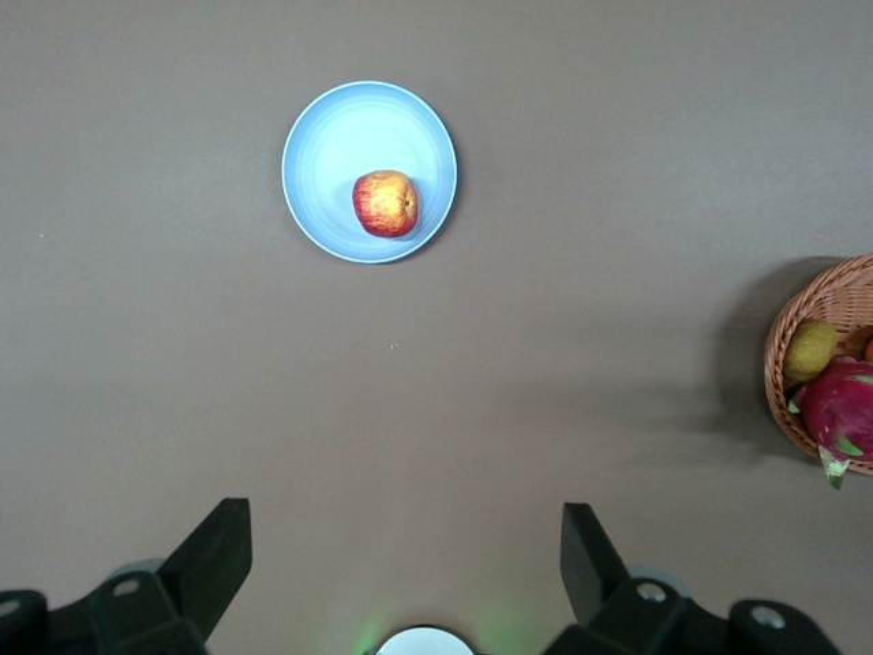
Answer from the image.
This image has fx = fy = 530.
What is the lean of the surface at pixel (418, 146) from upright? 80 deg.
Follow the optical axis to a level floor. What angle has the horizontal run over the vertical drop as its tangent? 9 deg.
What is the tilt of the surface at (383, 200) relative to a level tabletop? 2 deg.
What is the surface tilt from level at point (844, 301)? 10 deg.
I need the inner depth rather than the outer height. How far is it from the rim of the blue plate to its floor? 0.016 m.
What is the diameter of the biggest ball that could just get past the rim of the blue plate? 0.186 m.
